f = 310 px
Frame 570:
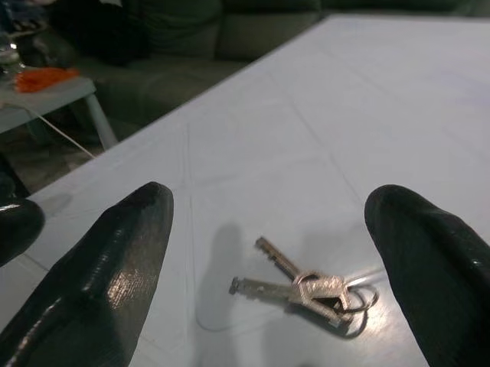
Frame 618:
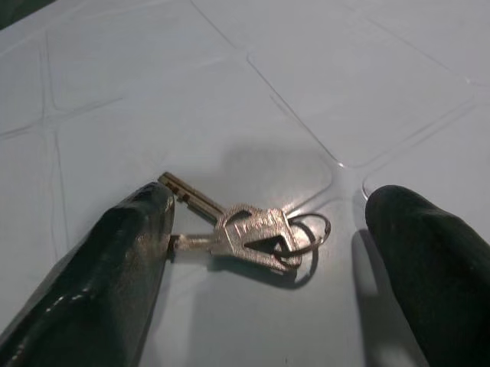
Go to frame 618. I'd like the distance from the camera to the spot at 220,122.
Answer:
Approx. 0.144 m
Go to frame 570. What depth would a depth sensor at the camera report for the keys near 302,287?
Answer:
Approx. 0.151 m
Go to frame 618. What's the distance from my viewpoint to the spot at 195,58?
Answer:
Approx. 0.182 m
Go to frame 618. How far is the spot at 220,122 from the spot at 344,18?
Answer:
Approx. 0.140 m
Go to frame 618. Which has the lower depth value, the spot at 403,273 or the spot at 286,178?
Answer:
The spot at 403,273
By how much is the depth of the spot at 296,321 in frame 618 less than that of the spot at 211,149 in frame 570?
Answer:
0.171 m
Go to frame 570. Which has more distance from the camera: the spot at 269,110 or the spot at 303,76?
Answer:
The spot at 303,76
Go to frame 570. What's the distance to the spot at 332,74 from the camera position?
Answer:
Approx. 0.397 m
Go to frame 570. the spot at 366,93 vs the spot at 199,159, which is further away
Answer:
The spot at 366,93
